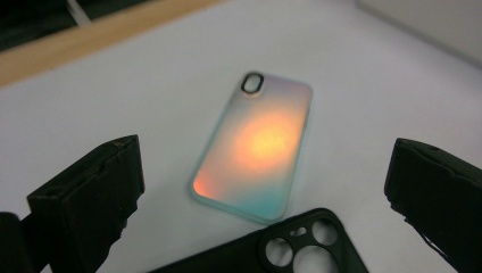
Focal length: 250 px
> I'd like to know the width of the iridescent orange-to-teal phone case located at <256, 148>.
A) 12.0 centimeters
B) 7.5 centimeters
B
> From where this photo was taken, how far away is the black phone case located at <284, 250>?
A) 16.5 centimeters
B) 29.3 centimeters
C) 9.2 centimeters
A
